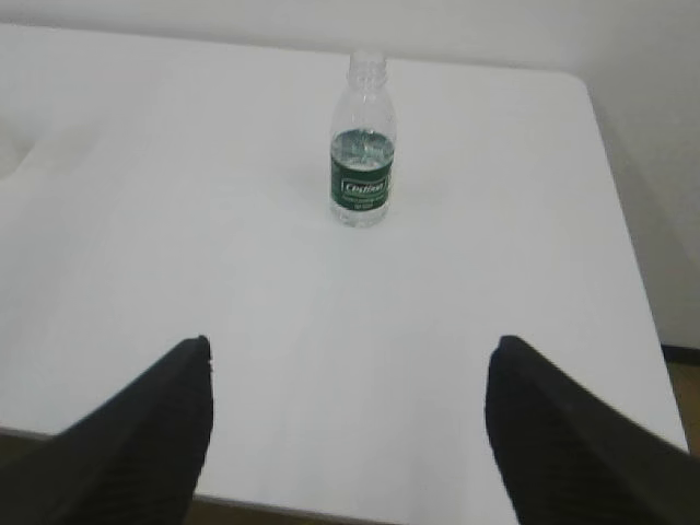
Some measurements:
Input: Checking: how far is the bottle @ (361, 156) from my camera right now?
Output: 47.0 cm
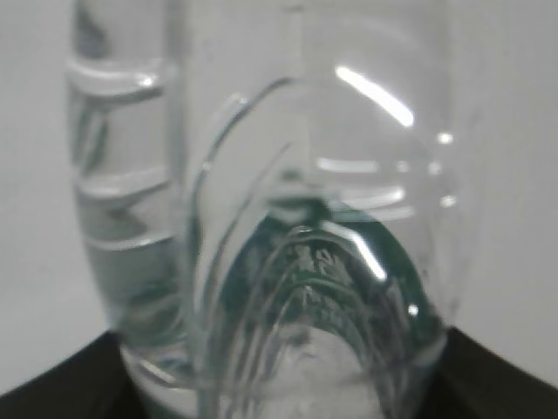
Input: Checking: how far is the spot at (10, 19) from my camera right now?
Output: 25.2 cm
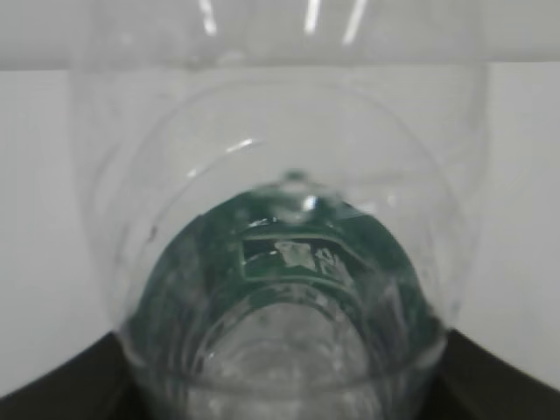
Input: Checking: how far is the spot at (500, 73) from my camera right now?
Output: 33.6 cm
